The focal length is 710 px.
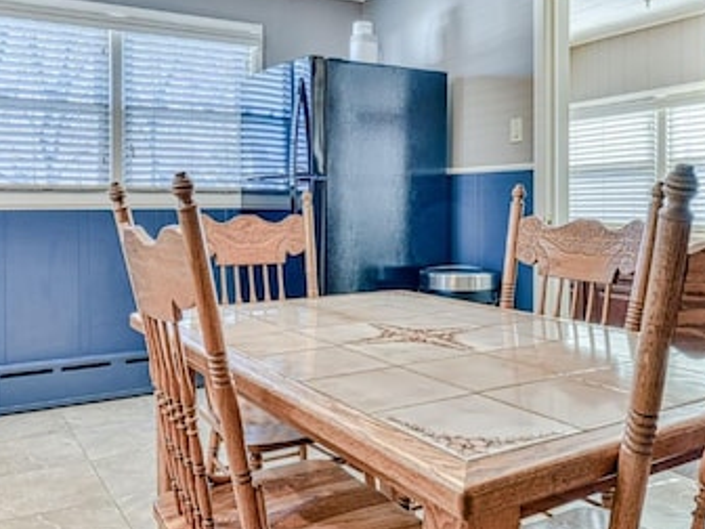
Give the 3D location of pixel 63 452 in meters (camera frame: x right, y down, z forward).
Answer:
(-1.21, 0.78, 2.97)

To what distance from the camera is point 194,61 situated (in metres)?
3.91

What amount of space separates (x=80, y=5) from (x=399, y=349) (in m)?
2.98

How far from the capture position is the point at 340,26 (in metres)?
4.43

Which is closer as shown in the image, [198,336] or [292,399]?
[292,399]

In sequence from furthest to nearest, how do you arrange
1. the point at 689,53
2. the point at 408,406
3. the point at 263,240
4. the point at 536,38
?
the point at 689,53, the point at 536,38, the point at 263,240, the point at 408,406

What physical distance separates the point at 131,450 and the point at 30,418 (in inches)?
28.9

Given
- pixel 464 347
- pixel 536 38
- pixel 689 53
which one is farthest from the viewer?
pixel 689 53

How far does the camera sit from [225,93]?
13.2 ft

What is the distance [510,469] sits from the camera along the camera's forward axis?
2.81 feet

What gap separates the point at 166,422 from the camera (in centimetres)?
132

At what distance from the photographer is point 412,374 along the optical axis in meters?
1.27

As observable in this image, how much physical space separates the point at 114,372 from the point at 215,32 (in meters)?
1.96

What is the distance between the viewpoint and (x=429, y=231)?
3821mm

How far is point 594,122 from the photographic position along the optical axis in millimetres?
5904

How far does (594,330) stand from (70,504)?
1.86 metres

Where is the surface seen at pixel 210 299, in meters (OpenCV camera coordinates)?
(-0.21, 0.05, 1.06)

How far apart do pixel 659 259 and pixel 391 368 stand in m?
0.62

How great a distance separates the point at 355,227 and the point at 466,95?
0.96 m

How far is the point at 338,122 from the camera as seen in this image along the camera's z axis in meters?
3.46

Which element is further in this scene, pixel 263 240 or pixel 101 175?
pixel 101 175

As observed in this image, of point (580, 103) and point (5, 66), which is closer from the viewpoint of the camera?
point (5, 66)

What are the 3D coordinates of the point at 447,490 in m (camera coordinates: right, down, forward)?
(0.11, 0.25, 0.83)
